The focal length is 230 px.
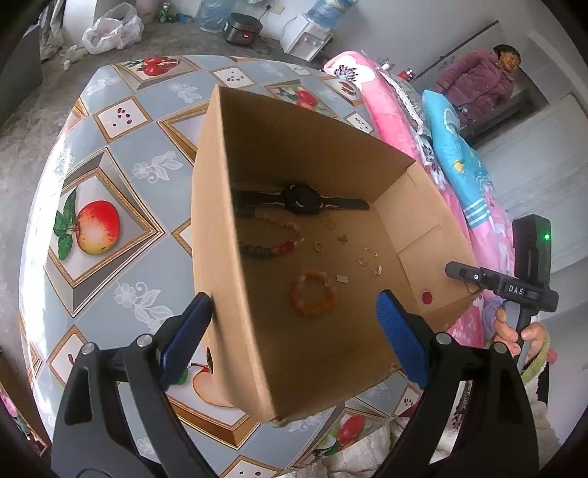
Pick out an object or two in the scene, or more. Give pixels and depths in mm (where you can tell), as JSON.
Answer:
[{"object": "table", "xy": [110, 176], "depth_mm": 175}, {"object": "watch", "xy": [300, 198], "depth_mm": 266}, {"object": "box", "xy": [235, 293], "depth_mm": 84}, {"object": "bracelet", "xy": [314, 292]}]

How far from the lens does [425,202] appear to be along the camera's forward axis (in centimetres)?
29.2

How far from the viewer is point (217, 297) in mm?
105

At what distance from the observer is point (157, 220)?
19.7 centimetres

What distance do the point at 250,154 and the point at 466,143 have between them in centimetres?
142.2

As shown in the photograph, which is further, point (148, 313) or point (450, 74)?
point (450, 74)

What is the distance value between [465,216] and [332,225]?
0.67 m

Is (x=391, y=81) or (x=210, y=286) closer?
(x=210, y=286)

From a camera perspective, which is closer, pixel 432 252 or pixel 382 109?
pixel 432 252

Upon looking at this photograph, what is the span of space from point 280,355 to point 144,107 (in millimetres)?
336

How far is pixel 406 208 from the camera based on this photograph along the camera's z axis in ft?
1.04

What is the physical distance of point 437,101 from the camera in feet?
2.06

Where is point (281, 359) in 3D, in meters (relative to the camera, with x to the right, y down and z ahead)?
(-0.012, 0.109, 0.175)

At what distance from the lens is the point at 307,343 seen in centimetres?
19.5

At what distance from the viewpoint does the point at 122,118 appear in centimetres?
19.4

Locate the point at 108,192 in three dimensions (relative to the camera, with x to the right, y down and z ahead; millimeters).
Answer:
(-192, -44, 171)

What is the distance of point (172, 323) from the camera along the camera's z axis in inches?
3.13

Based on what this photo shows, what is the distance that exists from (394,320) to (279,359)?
12.2 centimetres
